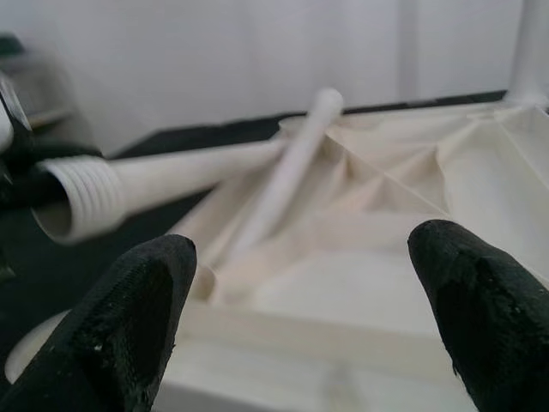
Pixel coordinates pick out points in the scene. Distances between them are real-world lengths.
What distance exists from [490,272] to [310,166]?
1.089 ft

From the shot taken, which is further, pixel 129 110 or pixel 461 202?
pixel 129 110

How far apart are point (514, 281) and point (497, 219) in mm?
214

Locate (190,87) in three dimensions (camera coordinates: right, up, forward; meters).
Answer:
(-0.198, 0.272, 0.821)

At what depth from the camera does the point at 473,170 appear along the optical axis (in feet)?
1.043

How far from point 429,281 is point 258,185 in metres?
0.280

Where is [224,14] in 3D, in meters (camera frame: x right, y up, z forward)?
(-0.111, 0.412, 0.761)

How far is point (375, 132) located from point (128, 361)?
443mm

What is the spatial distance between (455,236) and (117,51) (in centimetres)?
91.3

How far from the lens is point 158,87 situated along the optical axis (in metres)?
0.833

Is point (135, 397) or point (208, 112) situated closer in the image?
point (135, 397)

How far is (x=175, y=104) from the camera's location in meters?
0.843

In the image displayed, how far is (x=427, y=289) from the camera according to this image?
0.091 m

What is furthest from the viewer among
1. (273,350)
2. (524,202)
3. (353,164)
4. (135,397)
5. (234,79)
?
(234,79)

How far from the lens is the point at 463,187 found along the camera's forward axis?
293 mm

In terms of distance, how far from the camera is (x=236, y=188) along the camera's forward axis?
34.8 cm

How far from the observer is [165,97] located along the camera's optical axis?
0.839m

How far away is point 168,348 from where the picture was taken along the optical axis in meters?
0.081

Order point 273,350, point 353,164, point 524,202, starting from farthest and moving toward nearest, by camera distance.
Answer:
point 353,164 > point 524,202 > point 273,350

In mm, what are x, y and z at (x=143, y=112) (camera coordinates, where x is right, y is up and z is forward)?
(-327, 223, 866)

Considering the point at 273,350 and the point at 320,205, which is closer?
the point at 273,350

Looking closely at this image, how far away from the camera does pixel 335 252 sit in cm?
26.1
